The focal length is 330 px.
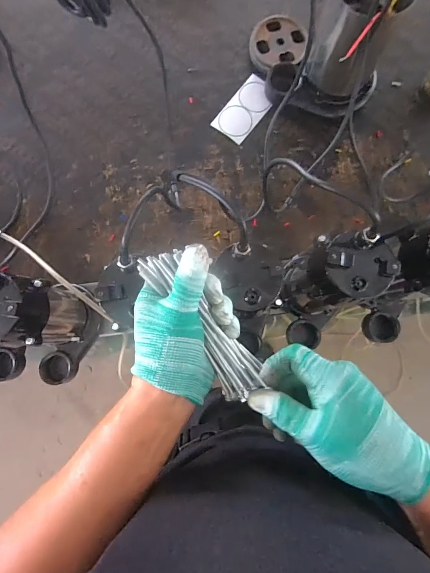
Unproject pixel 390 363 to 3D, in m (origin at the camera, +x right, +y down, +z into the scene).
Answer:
(0.740, 0.325, 1.381)

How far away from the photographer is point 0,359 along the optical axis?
1.899 ft

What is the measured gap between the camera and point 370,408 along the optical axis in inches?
9.91

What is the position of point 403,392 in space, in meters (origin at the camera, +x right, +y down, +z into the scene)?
(0.788, 0.446, 1.373)

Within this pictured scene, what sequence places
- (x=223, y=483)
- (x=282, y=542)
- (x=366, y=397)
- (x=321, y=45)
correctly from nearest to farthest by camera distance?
(x=282, y=542) → (x=366, y=397) → (x=223, y=483) → (x=321, y=45)

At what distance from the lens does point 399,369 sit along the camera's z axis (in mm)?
1374

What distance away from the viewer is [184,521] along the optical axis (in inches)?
9.24

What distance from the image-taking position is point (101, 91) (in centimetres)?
65.9

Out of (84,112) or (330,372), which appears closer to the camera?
(330,372)

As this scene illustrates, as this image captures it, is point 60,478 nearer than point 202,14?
Yes

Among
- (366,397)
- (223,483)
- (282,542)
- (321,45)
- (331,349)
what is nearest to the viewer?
(282,542)

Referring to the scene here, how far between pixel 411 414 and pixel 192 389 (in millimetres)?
1486

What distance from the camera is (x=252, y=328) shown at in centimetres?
58.5

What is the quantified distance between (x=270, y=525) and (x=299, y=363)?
12.0 centimetres

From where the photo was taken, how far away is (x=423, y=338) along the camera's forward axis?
4.308ft

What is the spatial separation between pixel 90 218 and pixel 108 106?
234 millimetres

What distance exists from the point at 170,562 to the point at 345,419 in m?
0.15

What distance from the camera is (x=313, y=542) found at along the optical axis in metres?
0.22

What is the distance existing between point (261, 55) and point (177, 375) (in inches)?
26.35

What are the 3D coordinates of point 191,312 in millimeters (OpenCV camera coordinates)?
(-20, 22, 280)

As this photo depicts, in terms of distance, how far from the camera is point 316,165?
25.44 inches

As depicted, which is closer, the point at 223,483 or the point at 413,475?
the point at 413,475

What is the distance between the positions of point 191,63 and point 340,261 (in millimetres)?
539
